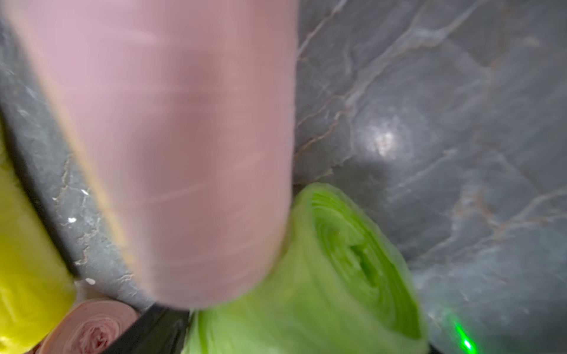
Determine whether the pink roll near (99, 320) is within 9 centimeters of the end-effector fingertips.
(A) No
(B) Yes
(A) No
Determine whether the lime-green roll near (42, 273) is within 25 centimeters of the end-effector fingertips.
(A) No
(B) Yes
(B) Yes
